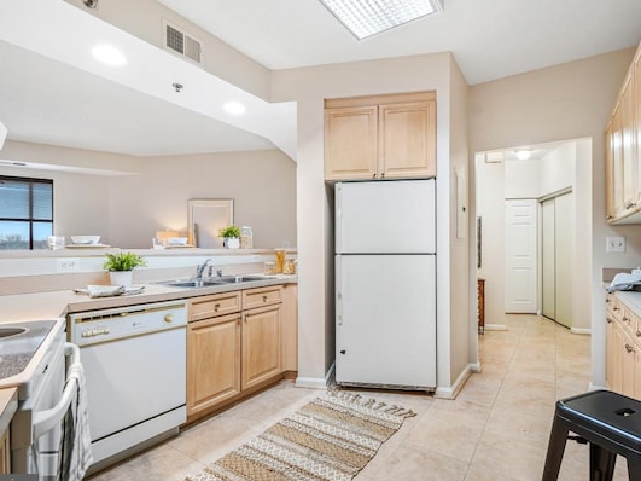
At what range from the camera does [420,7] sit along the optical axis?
239 cm

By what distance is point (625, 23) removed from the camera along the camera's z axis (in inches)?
103

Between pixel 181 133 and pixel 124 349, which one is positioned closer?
pixel 124 349

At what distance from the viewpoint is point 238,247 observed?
163 inches

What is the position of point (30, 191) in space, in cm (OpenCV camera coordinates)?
(-449, -76, 656)

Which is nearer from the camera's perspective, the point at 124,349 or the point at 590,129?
the point at 124,349

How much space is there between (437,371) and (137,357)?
2092mm

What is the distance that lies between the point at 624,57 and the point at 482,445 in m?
3.02

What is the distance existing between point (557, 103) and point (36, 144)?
647cm

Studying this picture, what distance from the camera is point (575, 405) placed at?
1172 millimetres

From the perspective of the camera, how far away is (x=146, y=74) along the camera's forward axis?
9.26 feet

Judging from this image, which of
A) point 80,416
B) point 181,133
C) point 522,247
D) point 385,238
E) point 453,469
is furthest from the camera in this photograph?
point 522,247

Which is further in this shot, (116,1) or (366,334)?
(366,334)

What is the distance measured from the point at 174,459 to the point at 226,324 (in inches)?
34.0

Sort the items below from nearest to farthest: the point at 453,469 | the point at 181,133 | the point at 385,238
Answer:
the point at 453,469 < the point at 385,238 < the point at 181,133

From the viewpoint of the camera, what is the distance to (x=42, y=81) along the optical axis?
3.66 m

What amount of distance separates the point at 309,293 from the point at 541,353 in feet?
8.80

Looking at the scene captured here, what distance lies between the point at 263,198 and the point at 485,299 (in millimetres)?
3472

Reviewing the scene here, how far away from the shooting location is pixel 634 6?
96.0 inches

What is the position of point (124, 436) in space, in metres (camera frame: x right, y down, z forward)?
(-1.03, 1.04, 2.19)

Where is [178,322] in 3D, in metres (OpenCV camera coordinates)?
(-0.85, 0.49, 2.48)

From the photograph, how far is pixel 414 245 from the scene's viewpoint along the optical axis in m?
3.07

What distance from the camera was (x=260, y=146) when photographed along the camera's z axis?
19.3 ft
